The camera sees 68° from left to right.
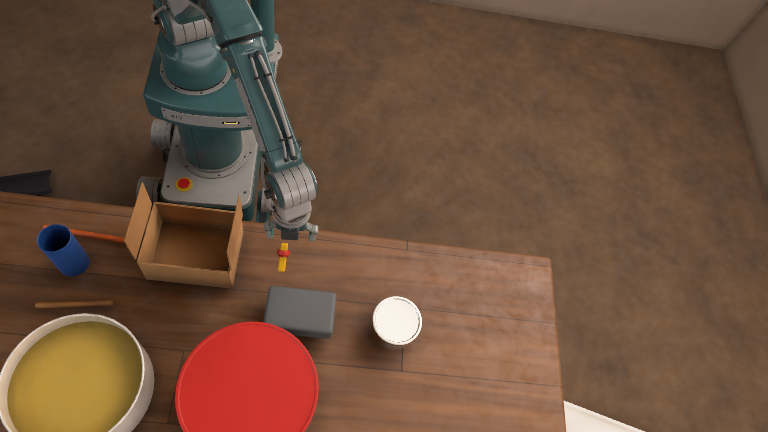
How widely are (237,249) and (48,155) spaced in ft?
4.400

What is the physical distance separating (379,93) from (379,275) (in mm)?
1399

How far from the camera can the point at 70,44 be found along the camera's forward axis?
239.4 cm

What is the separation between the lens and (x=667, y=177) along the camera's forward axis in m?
2.548

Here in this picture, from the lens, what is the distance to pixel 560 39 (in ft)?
9.381

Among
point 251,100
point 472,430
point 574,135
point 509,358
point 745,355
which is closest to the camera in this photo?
point 251,100

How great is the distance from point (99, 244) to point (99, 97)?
1.303 meters

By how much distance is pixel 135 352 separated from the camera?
1087 mm

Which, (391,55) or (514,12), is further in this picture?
(514,12)

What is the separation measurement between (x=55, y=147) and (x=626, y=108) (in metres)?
2.451

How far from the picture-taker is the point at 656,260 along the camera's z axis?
233.4 centimetres

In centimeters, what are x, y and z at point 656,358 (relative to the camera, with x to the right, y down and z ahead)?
(101.0, 52.8, 213.2)

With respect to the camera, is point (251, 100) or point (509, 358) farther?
point (509, 358)

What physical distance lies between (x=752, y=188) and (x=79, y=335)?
8.923 ft

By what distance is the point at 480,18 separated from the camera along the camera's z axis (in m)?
2.843

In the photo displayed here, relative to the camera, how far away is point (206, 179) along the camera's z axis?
168.0cm

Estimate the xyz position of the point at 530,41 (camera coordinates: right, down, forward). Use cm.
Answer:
(71.8, -85.6, 282.0)

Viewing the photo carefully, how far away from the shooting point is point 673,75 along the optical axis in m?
2.862

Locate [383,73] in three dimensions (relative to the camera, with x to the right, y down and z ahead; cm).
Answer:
(-0.2, -63.9, 258.0)

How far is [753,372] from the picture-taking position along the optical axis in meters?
2.166

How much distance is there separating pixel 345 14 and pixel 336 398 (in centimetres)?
204.4

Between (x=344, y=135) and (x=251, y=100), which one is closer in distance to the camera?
(x=251, y=100)

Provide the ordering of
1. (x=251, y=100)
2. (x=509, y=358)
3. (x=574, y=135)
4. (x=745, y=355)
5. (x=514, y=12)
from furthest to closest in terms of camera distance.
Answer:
(x=514, y=12) > (x=574, y=135) > (x=745, y=355) > (x=509, y=358) > (x=251, y=100)
